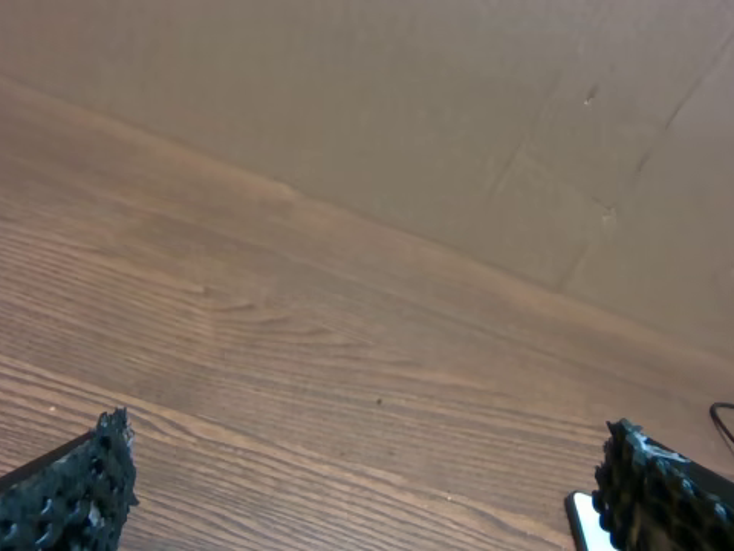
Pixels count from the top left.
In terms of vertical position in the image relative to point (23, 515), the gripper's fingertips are further up.
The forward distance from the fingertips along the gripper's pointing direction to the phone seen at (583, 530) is 144mm.
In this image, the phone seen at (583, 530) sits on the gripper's right.
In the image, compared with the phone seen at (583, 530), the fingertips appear higher.
